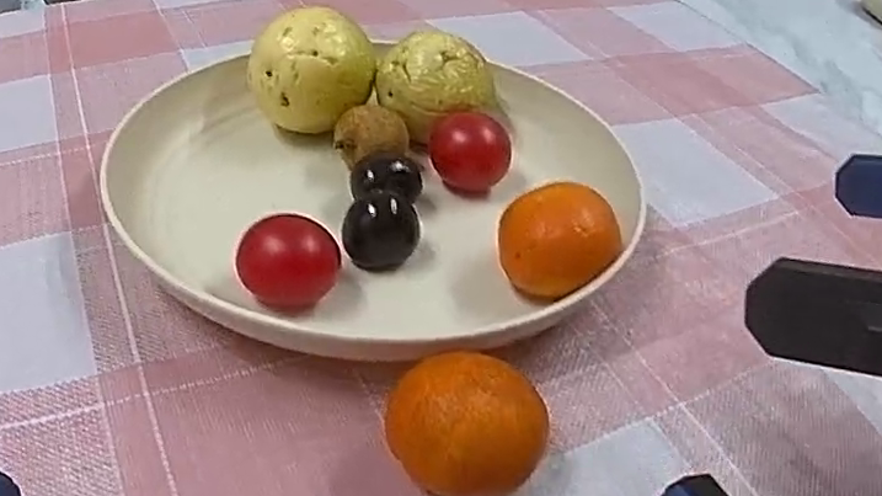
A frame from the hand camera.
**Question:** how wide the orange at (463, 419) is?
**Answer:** Best guess: 4.0 centimeters.

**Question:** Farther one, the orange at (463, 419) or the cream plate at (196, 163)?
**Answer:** I'd go with the cream plate.

